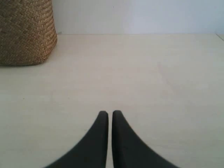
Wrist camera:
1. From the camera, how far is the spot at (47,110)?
Approximately 0.356m
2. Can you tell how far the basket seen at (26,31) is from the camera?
Approximately 0.431m
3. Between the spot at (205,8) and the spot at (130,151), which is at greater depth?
The spot at (205,8)
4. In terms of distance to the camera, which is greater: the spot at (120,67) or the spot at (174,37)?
The spot at (174,37)
